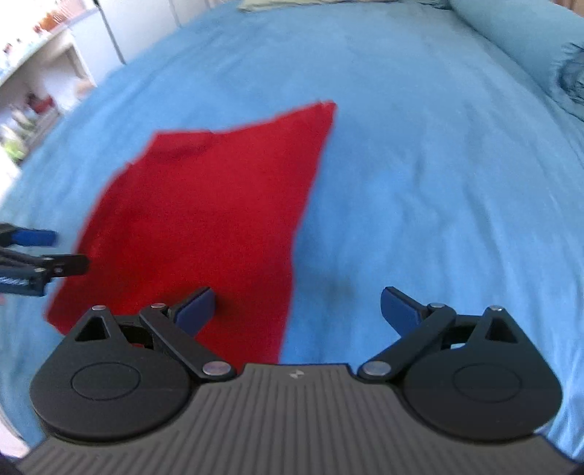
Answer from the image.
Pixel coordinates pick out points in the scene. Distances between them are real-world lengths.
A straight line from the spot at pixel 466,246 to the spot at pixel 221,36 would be 760 mm long.
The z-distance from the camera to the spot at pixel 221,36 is 578 mm.
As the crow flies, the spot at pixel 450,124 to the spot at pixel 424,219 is 131 mm.
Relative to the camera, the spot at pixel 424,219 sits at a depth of 186 mm.
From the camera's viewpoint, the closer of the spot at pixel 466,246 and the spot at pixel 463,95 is the spot at pixel 466,246.
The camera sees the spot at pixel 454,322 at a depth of 78 mm.
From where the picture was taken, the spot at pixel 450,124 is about 233 mm away.
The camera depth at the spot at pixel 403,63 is 328 mm.
